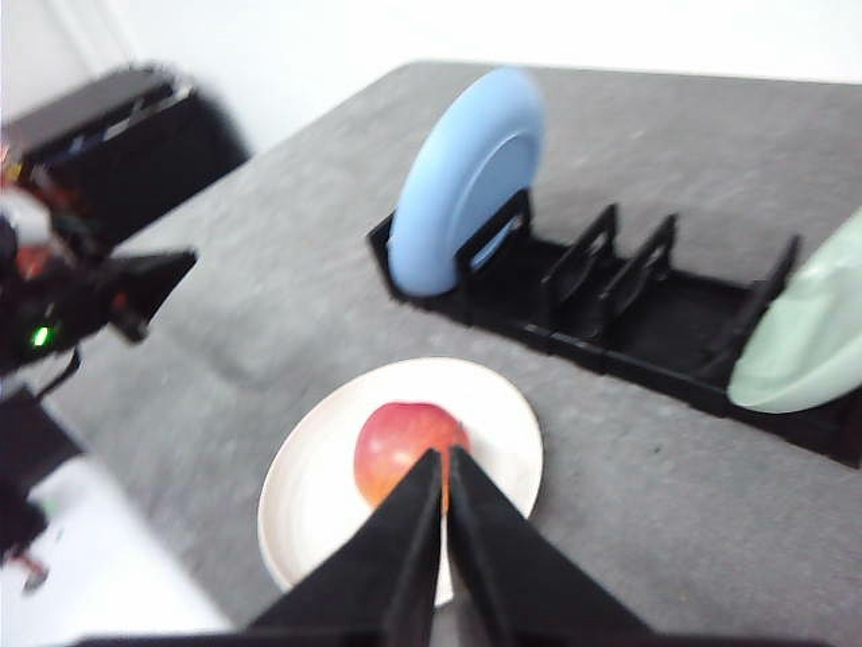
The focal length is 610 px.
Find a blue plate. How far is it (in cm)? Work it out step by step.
Location: (480, 154)
Opposite edges: (392, 276), (534, 85)
Apparent span = √((534 − 392)² + (276 − 85)²) = 238 px
True span ≈ 19.0 cm
Distance = focal length × true span / apparent span = 610 × 19.0 / 238 = 48.7 cm
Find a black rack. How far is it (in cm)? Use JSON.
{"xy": [660, 326], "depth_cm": 47.6}
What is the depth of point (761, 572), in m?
0.34
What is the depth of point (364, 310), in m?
0.60
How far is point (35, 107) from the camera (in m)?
1.92
